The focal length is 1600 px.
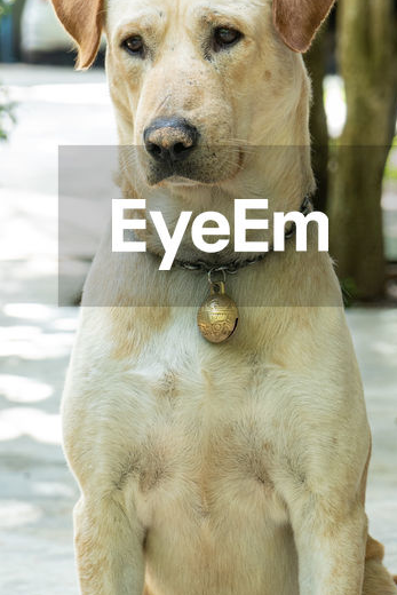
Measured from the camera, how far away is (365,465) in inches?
110

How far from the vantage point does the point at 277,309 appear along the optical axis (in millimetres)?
2724

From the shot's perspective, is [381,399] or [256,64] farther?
[381,399]

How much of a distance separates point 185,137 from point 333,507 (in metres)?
0.66

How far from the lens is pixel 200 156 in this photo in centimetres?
261

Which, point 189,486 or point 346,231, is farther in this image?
point 346,231

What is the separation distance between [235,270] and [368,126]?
6.32 metres

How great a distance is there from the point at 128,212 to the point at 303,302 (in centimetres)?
36

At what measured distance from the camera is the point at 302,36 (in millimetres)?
2732

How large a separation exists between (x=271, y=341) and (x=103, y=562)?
471mm

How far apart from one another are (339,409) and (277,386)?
0.11m

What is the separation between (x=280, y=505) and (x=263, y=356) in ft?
0.82

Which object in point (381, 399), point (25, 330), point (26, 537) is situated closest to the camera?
point (26, 537)

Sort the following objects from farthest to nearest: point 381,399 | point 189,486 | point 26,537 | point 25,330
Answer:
point 25,330 → point 381,399 → point 26,537 → point 189,486

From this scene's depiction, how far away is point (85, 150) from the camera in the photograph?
54.6 ft

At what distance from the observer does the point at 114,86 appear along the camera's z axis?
9.24ft

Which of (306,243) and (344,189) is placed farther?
(344,189)

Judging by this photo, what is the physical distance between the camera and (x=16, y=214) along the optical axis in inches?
504

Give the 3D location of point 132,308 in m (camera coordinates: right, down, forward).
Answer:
(-0.11, 0.02, 2.76)

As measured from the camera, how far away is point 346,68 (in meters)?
9.00

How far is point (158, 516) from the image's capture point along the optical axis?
108 inches

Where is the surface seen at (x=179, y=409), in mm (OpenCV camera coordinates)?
(-32, 185, 2660)

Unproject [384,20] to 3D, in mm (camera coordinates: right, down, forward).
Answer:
(1041, -1548, 8842)
